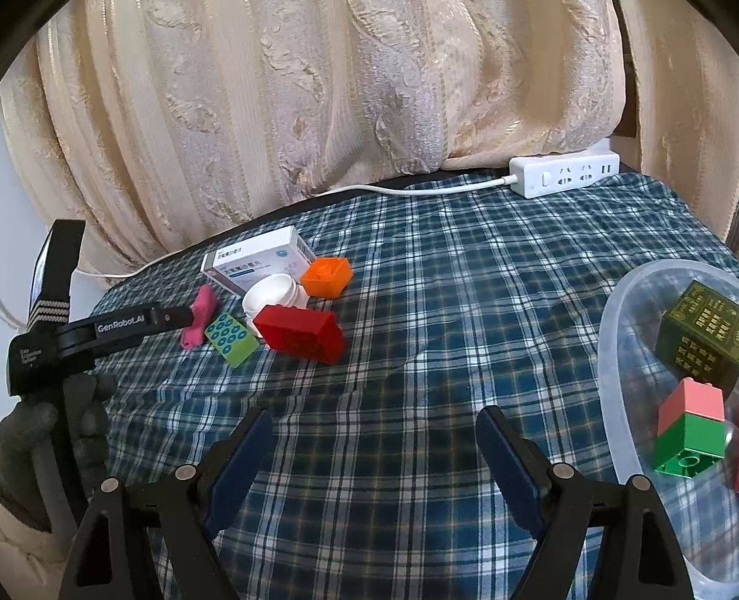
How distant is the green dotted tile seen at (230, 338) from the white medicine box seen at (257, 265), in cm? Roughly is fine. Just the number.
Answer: 7
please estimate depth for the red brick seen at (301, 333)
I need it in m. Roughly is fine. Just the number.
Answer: 0.19
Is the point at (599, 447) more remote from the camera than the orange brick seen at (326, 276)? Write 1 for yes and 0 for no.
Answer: 0
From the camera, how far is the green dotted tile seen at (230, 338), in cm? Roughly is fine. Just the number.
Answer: 23
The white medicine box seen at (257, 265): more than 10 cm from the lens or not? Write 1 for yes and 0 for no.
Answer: 1
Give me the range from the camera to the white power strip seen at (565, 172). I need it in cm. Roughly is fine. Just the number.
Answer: 29
